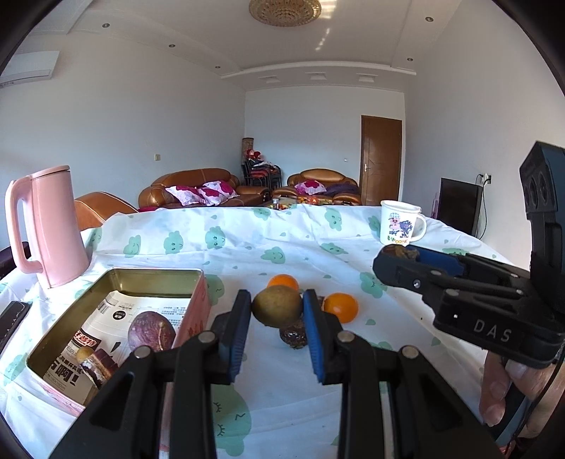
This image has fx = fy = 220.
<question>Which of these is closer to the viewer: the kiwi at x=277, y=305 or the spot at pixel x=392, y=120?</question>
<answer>The kiwi at x=277, y=305</answer>
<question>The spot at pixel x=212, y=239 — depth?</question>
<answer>About 44 centimeters</answer>
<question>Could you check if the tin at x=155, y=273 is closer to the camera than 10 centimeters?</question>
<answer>No</answer>
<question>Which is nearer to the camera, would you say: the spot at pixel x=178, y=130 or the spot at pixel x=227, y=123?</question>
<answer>The spot at pixel x=178, y=130</answer>
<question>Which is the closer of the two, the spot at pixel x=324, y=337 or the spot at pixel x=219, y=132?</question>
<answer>The spot at pixel x=324, y=337</answer>
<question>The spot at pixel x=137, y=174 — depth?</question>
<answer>About 226 centimeters</answer>
